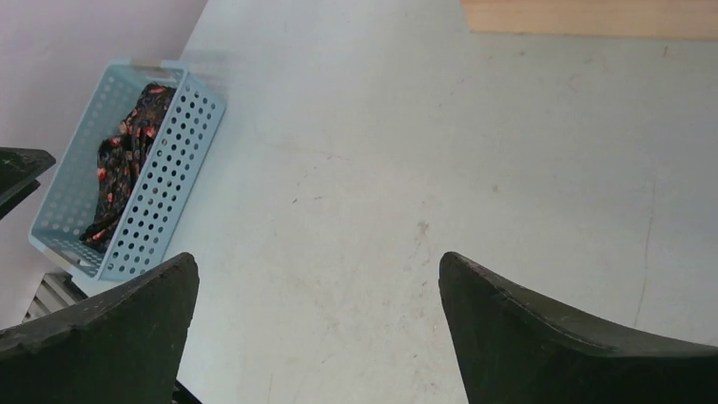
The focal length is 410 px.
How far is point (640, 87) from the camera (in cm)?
32.3
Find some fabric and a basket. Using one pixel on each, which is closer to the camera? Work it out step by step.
Fabric: pixel (123, 148), depth ≈ 60.8 cm
Basket: pixel (184, 137), depth ≈ 52.7 cm
Comparison: 52.7 < 60.8
Answer: basket
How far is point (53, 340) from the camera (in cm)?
7.5
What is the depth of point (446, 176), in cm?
38.4
